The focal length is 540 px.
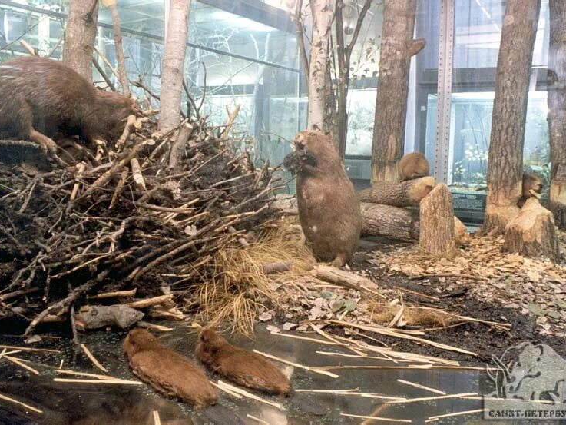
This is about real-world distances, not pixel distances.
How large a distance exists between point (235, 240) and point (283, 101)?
1.58m

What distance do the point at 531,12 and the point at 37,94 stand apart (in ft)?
11.9

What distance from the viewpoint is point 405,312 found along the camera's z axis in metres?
3.90

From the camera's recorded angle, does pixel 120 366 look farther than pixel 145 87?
No

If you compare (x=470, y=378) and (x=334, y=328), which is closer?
(x=470, y=378)

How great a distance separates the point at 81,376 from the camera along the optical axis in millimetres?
2774

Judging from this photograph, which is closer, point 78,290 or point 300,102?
point 78,290

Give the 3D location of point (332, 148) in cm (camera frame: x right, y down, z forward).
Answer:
(47, -60, 510)

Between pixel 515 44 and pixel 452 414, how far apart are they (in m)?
2.94

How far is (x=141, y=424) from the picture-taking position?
2301 mm

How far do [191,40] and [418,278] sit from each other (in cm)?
314

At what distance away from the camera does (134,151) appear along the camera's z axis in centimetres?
386

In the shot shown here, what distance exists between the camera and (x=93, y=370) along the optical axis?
2.87 meters

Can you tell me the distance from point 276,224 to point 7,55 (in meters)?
3.03

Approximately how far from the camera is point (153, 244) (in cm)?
391

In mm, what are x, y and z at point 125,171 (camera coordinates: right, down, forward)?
(-1129, -292, 3862)

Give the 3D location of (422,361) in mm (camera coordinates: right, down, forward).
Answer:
(825, 880, 3177)

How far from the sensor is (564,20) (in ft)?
12.1

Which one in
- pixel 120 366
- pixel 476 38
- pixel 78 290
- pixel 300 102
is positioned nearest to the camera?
pixel 120 366

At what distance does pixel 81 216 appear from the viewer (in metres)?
3.57

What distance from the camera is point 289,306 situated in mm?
4074

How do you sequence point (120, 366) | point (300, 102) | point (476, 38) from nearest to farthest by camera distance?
point (120, 366) < point (476, 38) < point (300, 102)

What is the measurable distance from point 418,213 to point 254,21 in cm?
244
